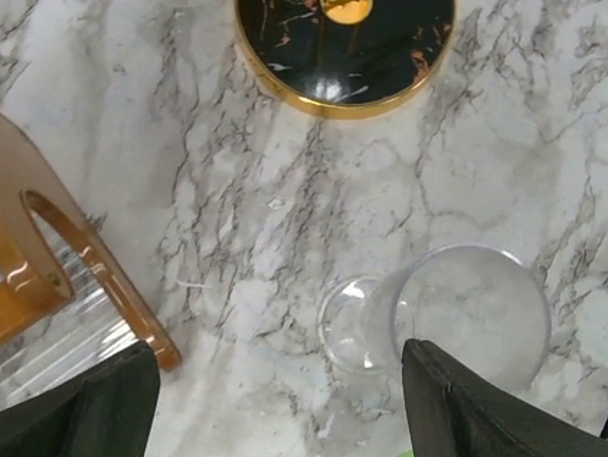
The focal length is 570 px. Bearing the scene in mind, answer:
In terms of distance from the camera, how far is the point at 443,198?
0.402 metres

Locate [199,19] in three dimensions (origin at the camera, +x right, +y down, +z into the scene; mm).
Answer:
(-74, -147, 416)

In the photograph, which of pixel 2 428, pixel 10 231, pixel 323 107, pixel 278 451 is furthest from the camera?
pixel 323 107

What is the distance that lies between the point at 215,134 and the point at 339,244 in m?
0.115

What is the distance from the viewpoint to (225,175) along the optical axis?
0.397 metres

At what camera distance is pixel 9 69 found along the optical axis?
0.402m

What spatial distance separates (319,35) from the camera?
39.6 centimetres

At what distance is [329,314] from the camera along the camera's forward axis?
384mm

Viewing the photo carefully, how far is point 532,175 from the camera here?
408mm

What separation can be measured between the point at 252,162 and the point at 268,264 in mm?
72

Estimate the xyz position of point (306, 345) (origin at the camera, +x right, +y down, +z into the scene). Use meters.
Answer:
(0.001, 0.079, 0.379)

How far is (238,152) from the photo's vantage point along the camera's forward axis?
15.75 inches

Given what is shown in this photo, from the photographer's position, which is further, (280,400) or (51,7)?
(51,7)

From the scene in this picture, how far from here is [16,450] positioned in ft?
0.250

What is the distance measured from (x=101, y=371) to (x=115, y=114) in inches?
12.49

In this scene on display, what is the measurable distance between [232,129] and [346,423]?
21.7cm

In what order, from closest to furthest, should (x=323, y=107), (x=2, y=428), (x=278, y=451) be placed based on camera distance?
(x=2, y=428), (x=278, y=451), (x=323, y=107)

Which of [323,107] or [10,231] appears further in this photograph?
[323,107]

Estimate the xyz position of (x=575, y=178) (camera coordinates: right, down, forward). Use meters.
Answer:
(0.196, -0.036, 0.410)

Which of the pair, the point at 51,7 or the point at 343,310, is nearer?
the point at 343,310

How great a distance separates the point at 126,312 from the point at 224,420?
0.325ft

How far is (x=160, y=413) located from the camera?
0.366 metres

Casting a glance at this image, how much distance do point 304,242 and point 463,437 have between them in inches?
11.86
